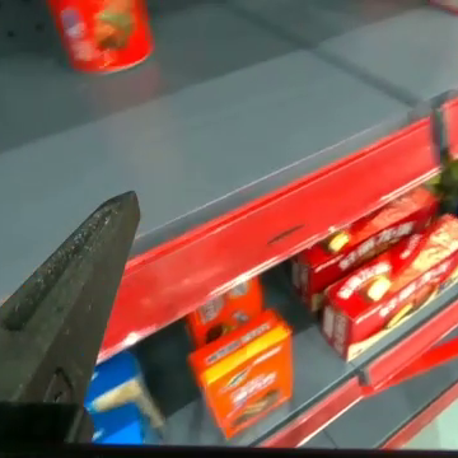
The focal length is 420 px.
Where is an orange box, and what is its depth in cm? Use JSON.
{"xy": [239, 364], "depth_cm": 41.9}
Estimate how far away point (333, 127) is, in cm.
26.7
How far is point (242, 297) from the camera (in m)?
0.534
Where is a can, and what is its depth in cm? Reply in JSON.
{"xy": [104, 27], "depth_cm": 30.8}
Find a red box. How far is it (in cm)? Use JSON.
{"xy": [378, 297], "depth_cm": 52.7}
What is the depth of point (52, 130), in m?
0.291
